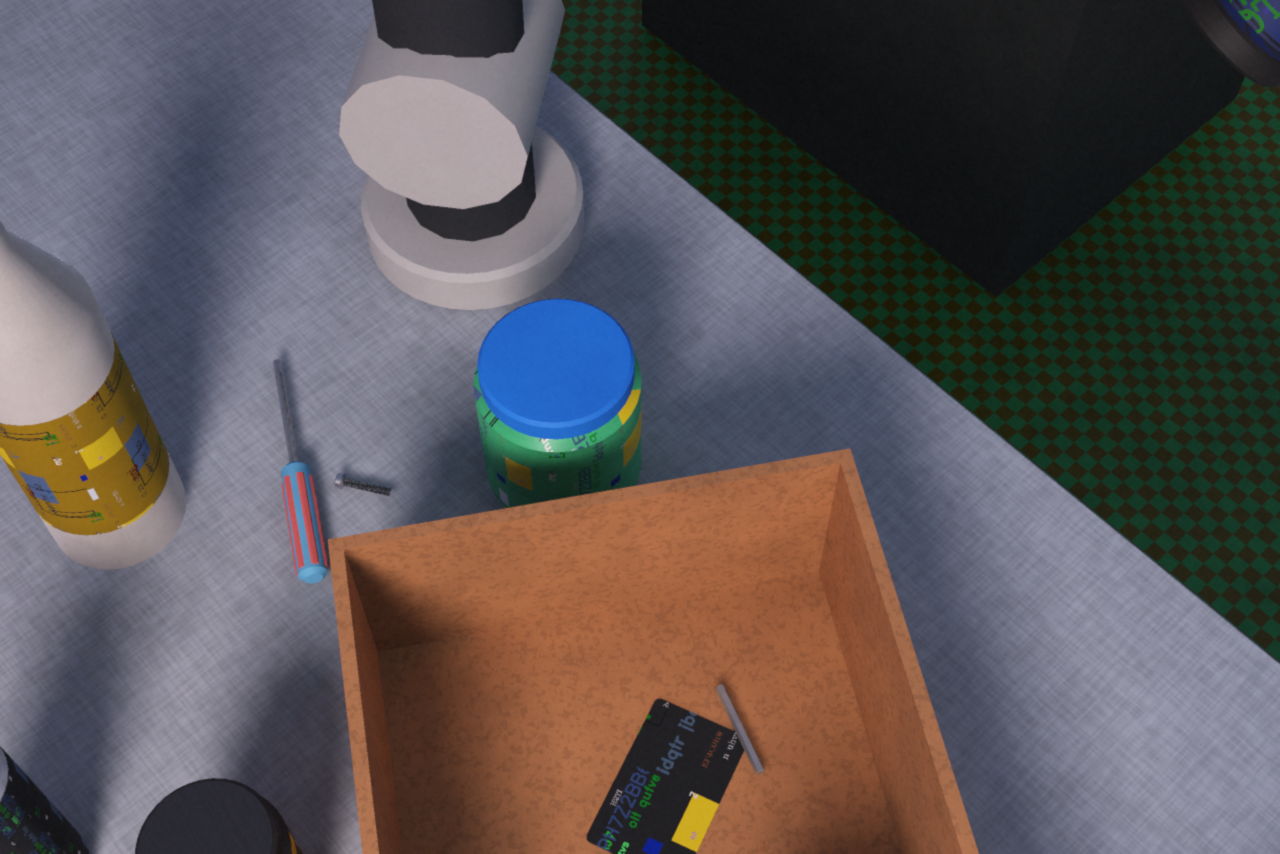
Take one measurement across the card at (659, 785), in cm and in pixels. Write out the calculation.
True size ≈ 5.3 cm
Endpoints: (621, 768), (714, 811)
Size in pixels = √((714 - 621)² + (811 - 768)²) = 102 px
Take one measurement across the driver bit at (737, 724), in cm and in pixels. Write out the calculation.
True size ≈ 5.2 cm
Endpoints: (719, 685), (761, 773)
Size in pixels = √((761 - 719)² + (773 - 685)²) = 98 px
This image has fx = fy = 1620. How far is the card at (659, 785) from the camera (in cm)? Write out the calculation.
Depth = focal length × true size / size in pixels = 1620 × 5.3 / 102 = 84.2 cm
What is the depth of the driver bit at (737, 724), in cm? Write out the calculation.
Depth = focal length × true size / size in pixels = 1620 × 5.2 / 98 = 86.0 cm
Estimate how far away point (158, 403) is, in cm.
96.5
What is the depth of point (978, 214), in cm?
195.4
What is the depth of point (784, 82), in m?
2.101
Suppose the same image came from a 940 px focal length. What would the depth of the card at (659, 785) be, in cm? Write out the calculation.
Depth = focal length × true size / size in pixels = 940 × 5.3 / 102 = 48.8 cm
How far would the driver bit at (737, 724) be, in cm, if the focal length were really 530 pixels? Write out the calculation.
Depth = focal length × true size / size in pixels = 530 × 5.2 / 98 = 28.1 cm
